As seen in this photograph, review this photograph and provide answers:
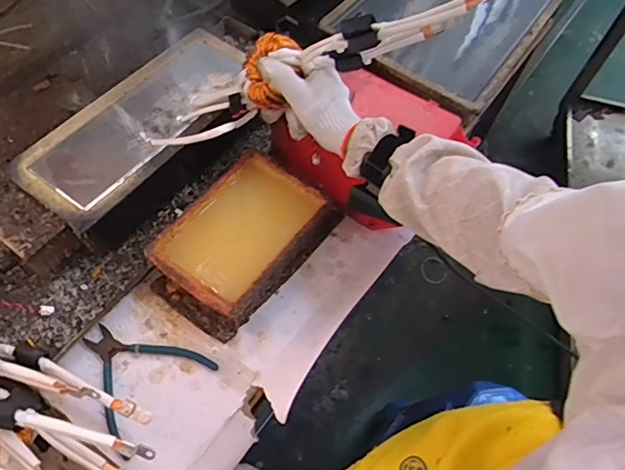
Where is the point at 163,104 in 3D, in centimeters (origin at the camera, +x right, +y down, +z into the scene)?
(-19.7, -17.3, 64.7)

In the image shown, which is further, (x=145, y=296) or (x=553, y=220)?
(x=145, y=296)

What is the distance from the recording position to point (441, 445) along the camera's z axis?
1.753 ft

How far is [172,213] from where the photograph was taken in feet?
2.130

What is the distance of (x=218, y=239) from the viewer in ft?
2.449

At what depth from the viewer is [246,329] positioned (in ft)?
1.904

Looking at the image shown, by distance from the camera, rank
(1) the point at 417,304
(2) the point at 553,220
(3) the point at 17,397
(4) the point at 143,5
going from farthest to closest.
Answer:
(1) the point at 417,304 → (4) the point at 143,5 → (3) the point at 17,397 → (2) the point at 553,220

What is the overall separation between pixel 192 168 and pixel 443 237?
36.5cm

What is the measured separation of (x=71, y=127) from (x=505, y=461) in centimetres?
62.8

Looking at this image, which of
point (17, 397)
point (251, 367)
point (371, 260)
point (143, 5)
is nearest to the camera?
point (17, 397)

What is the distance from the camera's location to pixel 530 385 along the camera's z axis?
139.3 cm

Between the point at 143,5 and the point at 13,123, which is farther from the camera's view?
the point at 143,5

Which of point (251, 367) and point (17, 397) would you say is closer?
point (17, 397)

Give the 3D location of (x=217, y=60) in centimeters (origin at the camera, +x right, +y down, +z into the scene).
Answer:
(-13.1, -24.1, 67.7)

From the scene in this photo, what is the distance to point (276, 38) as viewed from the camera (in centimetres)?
55.0

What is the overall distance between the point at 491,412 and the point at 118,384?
414 mm

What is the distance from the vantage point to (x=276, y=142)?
2.170 ft

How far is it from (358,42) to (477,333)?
117.3cm

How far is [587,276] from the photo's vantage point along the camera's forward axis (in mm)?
308

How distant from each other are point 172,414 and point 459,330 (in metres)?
1.116

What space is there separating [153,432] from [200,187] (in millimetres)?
317

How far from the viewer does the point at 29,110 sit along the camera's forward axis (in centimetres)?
72.6

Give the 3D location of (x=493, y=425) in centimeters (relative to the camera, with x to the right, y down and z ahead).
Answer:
(19.4, 20.4, 52.6)
